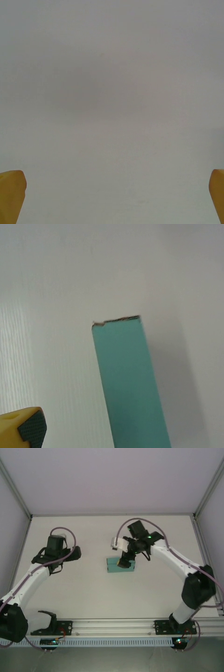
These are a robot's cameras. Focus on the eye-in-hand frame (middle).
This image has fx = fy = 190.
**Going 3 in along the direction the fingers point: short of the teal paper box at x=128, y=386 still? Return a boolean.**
False

